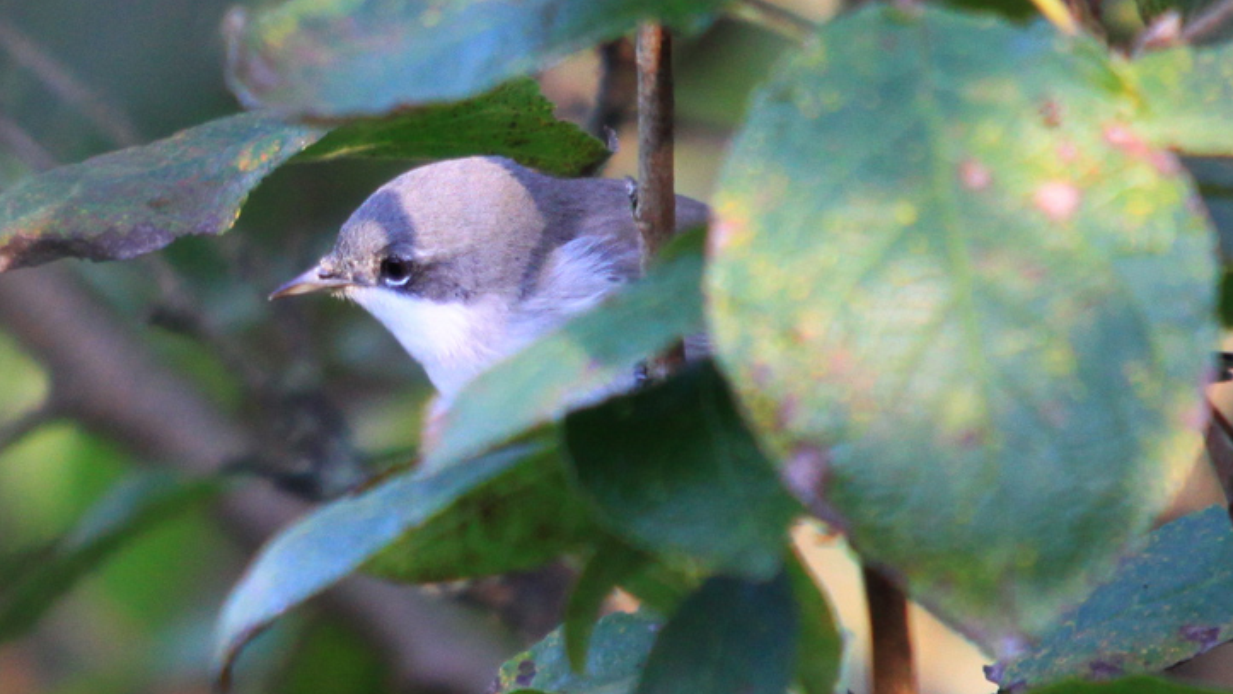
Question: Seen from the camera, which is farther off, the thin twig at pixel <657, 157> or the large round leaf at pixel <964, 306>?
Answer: The thin twig

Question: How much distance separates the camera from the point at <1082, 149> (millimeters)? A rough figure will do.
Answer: 186 mm

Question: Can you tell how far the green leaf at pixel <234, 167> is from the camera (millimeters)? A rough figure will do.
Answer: 251 mm

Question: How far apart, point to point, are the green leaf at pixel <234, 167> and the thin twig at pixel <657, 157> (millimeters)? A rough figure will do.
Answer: 44 mm

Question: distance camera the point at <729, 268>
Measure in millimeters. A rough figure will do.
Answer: 183 mm

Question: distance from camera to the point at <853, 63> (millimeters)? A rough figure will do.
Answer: 188 mm

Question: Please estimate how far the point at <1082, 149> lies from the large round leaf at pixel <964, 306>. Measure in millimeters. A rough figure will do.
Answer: 16 mm

